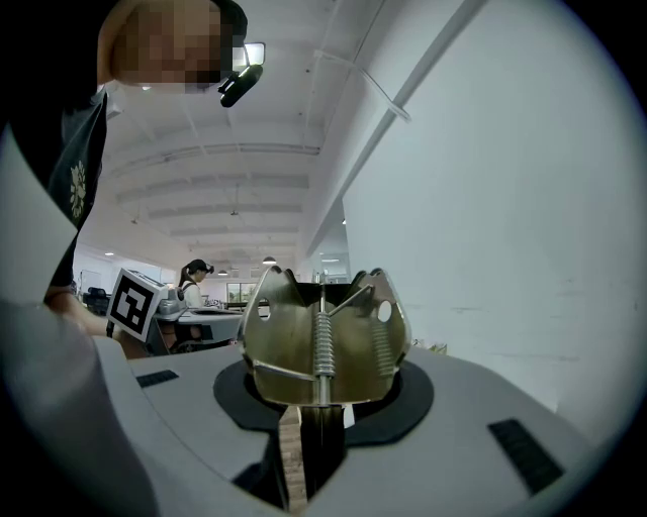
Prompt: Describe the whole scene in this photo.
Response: A wide-angle view shows a shiny metal piece with a spring in the middle, above a dark base and grey surfaces. A person in dark clothing leans in at the left, and another person in a cap is in the background. The room is large, with white walls and a white ceiling.

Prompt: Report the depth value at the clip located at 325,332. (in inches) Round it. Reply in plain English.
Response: Roughly 4 inches from the viewpoint.

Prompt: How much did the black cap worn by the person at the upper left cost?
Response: The photo can't show what the cap cost, so I can't tell.

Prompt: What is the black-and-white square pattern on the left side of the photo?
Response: It is a printed fiducial marker, the kind cameras use for tracking.

